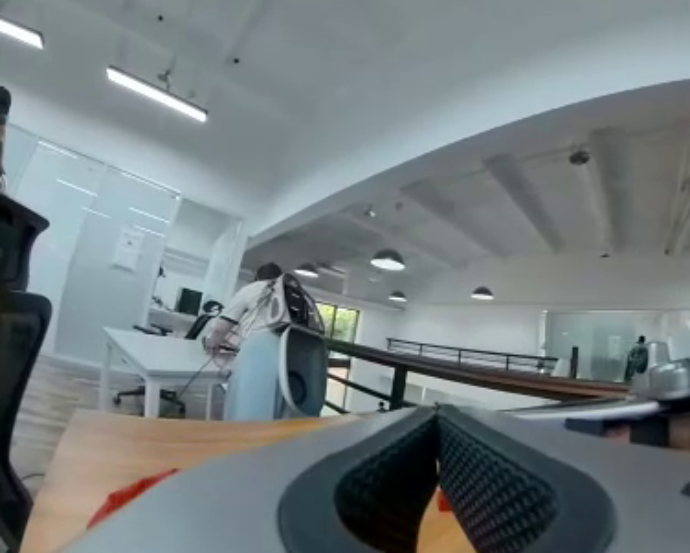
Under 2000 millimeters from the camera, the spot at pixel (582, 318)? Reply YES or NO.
NO
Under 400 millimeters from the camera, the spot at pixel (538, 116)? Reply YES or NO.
NO
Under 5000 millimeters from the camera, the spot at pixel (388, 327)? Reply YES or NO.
NO
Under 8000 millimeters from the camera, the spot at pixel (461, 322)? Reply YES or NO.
YES
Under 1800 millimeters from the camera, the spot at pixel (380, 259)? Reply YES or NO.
NO
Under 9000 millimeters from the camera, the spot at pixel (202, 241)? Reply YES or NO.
YES
